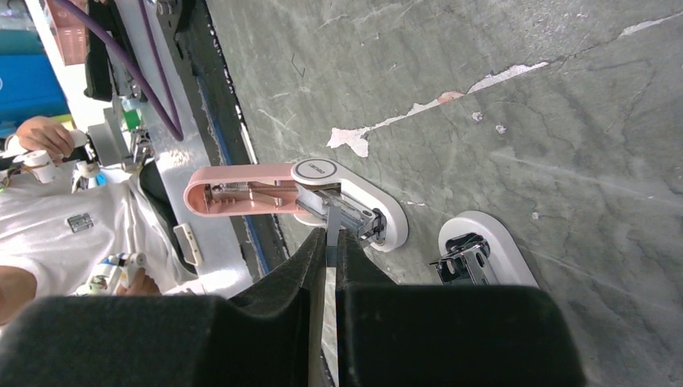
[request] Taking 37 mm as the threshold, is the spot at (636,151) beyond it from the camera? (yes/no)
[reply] Yes.
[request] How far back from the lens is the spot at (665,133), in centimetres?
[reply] Approximately 7.7 cm.
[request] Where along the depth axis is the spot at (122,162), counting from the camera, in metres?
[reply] Approximately 0.909 m.
